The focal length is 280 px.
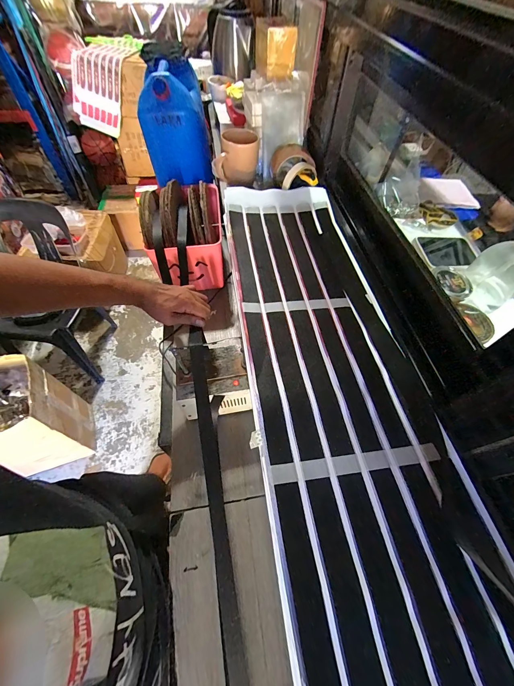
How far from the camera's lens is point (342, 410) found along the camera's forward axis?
339 mm

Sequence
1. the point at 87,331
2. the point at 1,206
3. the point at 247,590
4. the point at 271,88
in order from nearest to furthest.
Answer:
the point at 247,590, the point at 271,88, the point at 1,206, the point at 87,331

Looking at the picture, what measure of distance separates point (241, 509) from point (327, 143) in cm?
76.1

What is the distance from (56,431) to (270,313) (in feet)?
3.460

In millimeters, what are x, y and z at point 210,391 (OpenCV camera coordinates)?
(-94, 97, 560)

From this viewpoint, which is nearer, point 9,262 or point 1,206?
point 9,262

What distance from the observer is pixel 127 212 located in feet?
6.405

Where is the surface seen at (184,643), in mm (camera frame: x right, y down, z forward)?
(-117, 483, 447)

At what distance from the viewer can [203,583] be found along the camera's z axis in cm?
48.6

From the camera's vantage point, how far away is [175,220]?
2.488ft

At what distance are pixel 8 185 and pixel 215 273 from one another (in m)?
1.783

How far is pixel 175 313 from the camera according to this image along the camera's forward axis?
524mm

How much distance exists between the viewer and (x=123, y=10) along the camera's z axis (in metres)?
1.783

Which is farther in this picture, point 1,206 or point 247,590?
point 1,206

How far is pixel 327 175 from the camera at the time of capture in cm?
62.2

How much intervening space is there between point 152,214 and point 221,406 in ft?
1.860

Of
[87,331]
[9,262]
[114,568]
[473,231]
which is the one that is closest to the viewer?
[114,568]

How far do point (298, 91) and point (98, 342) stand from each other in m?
1.627

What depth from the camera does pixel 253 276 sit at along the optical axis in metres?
0.450

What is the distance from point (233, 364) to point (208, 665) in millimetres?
483

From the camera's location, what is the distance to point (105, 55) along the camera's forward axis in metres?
1.516

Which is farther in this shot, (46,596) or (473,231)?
(473,231)

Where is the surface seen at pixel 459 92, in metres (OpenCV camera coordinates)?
(0.469, -0.581, 0.646)
